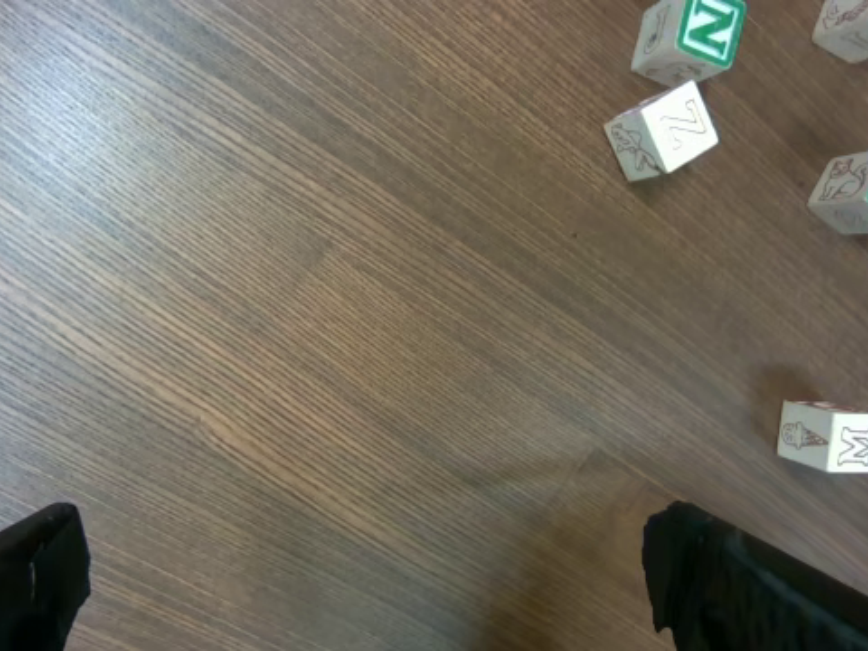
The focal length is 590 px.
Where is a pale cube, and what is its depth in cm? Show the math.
Pixel: (830, 434)
Opposite edges: (823, 469), (834, 405)
Size in the image = sqrt((834 - 823)^2 + (469 - 405)^2) = 65 px
Physical size ≈ 3.2 cm
Distance = focal length * physical size / size in the image = 590 * 3.2 / 65 = 29.0 cm
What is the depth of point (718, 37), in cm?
25.1
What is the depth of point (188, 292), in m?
0.244
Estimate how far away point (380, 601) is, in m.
0.273
